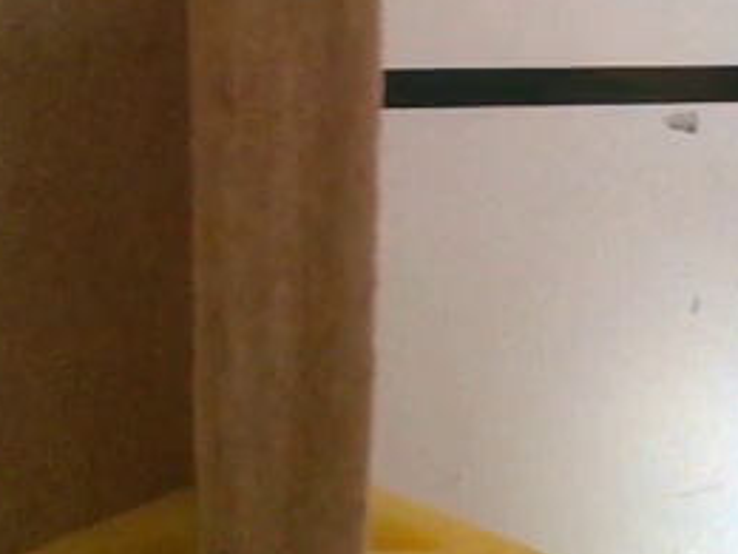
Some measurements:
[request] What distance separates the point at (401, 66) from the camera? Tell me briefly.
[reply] It's 11.2 cm away.
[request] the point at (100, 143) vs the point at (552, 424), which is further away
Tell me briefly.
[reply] I think the point at (552, 424).
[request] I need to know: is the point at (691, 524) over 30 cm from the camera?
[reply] no
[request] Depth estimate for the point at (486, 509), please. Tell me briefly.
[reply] It's about 11.9 cm away.
